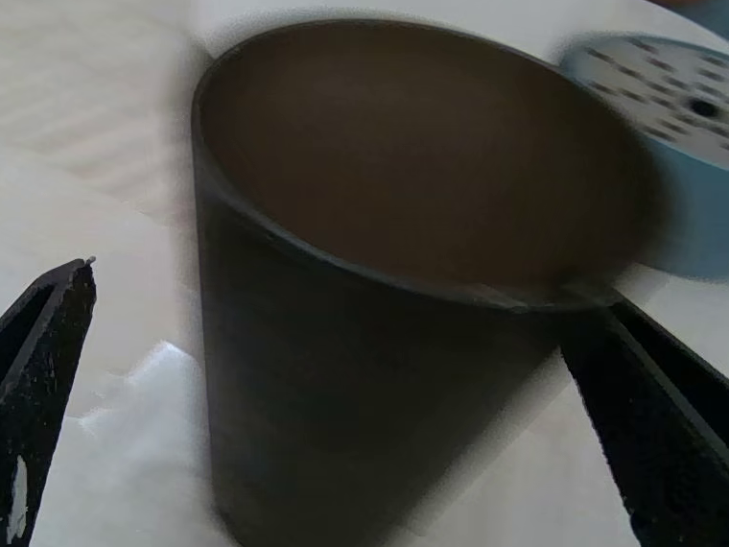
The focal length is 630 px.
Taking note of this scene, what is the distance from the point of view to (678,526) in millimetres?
93

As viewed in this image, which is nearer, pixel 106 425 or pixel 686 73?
pixel 106 425

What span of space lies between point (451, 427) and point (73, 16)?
0.403m

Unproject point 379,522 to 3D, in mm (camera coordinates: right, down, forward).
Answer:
(3, 56, 140)

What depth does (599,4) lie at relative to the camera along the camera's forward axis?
30.5cm

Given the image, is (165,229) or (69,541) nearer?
(69,541)

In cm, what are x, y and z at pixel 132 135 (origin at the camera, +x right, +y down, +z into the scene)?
(-11.8, -7.1, 31.2)

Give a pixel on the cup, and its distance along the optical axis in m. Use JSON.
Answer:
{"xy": [382, 336], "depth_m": 0.090}

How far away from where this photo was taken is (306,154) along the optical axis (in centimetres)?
13.0

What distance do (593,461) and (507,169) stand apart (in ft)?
0.425

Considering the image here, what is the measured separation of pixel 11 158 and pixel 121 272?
3.80 inches

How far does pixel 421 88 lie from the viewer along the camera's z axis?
132 mm

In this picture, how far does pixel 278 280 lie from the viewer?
90mm

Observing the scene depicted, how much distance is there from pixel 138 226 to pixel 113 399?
3.60 inches

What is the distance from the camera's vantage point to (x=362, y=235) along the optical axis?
142mm

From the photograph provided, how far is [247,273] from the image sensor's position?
9.3 cm

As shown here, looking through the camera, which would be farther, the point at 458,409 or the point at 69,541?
the point at 69,541

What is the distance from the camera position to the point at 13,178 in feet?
0.877
